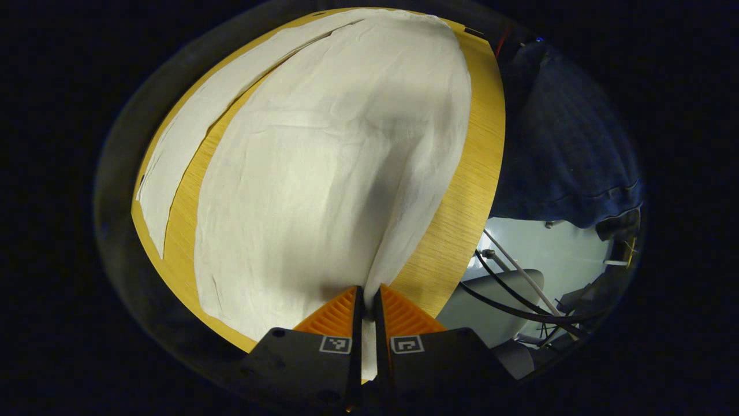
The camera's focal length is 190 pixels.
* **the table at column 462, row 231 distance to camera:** 5.0 inches
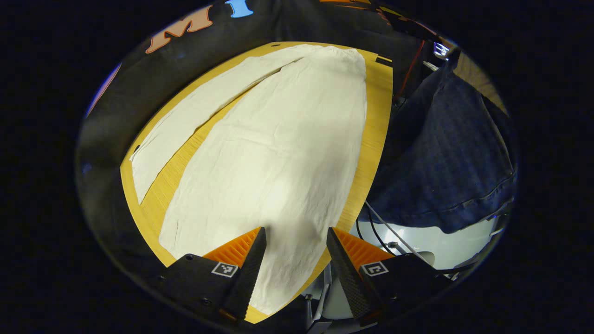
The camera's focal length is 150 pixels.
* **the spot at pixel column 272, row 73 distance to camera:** 12.3 inches
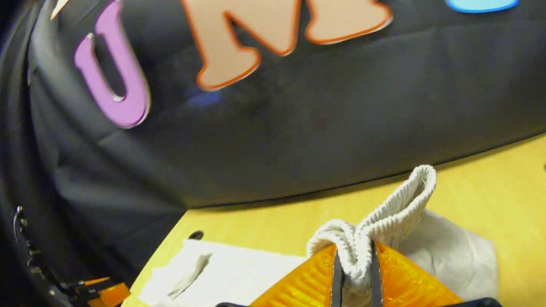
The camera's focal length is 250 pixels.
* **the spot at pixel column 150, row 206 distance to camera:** 28.8 inches
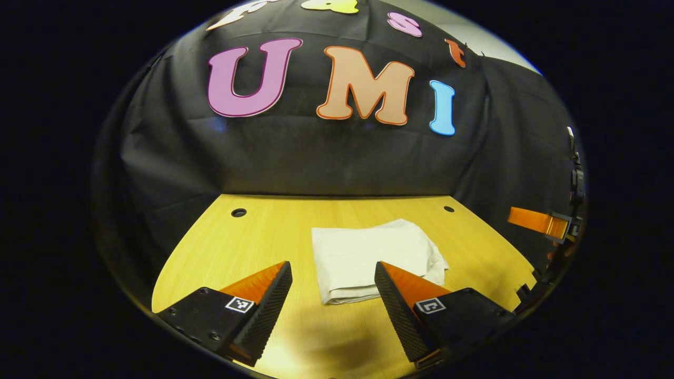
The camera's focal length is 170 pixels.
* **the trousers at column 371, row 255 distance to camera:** 12.4 inches
